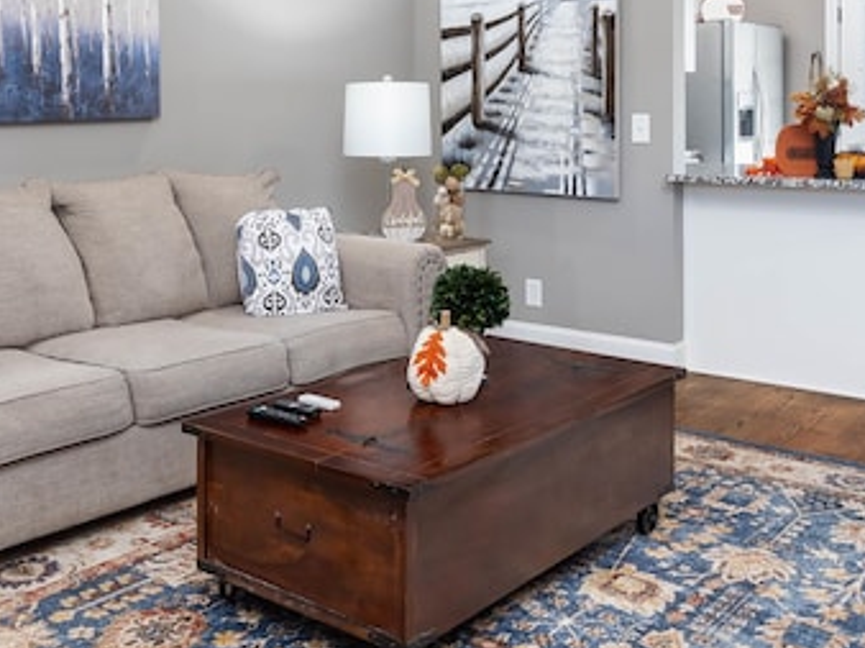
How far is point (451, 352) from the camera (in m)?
2.705
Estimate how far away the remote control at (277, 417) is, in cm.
258.9
